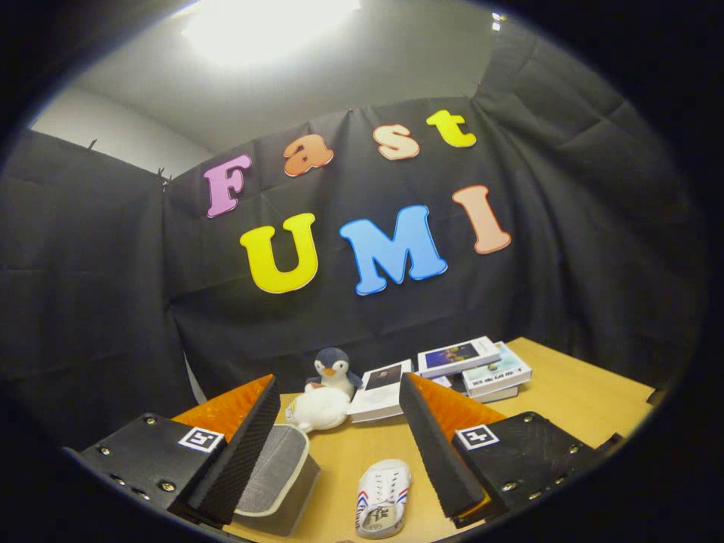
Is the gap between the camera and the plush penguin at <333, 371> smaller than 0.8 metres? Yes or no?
Yes.
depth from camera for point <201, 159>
Point <201, 159> appears at a camera distance of 2.114 metres.
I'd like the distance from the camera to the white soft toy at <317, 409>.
Relative to the camera, the white soft toy at <317, 409> sits at a depth of 0.507 metres.
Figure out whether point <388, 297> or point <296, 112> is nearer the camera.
Of the two, point <296, 112> and point <388, 297>, the one nearest the camera is point <388, 297>.
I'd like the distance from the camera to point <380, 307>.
In this image, the depth of point <380, 307> is roughly 0.913 metres.
